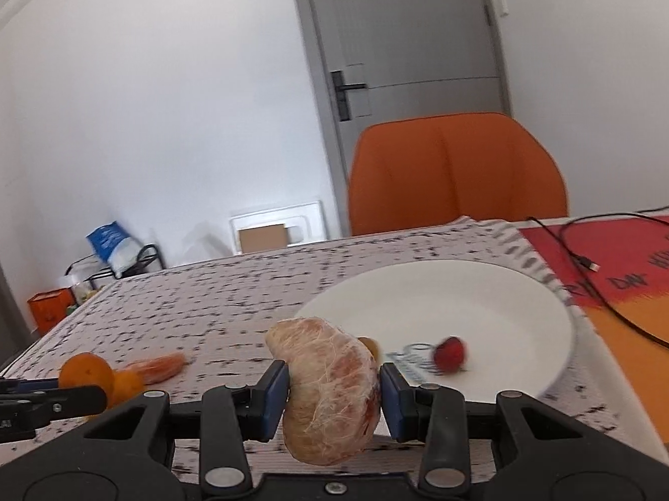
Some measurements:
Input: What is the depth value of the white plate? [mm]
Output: Around 251 millimetres.
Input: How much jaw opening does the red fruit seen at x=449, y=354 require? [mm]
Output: Probably around 24 millimetres.
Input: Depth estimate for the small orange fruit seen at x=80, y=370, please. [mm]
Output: About 199 millimetres from the camera.
